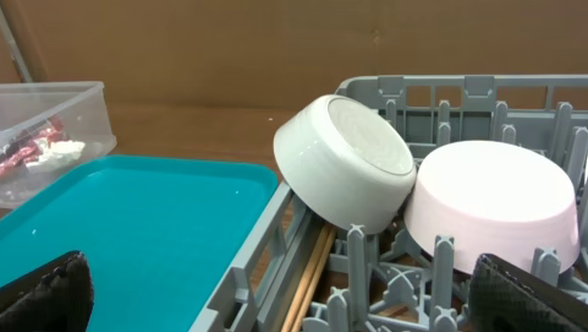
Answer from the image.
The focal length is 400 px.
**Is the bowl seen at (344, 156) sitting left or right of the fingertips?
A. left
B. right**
B

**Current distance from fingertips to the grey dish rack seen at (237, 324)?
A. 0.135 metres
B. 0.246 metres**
A

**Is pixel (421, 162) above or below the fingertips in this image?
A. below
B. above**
B

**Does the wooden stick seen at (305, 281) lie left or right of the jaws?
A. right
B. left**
A

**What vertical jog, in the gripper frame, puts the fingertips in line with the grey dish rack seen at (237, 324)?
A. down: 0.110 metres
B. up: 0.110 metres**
A

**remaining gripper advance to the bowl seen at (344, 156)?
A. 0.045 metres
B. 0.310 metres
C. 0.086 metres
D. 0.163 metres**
D

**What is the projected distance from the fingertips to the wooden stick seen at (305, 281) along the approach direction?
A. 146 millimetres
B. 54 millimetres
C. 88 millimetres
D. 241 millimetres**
A

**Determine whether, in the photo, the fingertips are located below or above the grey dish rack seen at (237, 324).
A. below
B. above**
B

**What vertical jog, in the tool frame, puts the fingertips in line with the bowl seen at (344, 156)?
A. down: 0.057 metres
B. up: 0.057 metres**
A

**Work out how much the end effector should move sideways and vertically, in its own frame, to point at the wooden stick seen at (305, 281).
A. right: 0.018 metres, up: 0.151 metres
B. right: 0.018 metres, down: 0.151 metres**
B

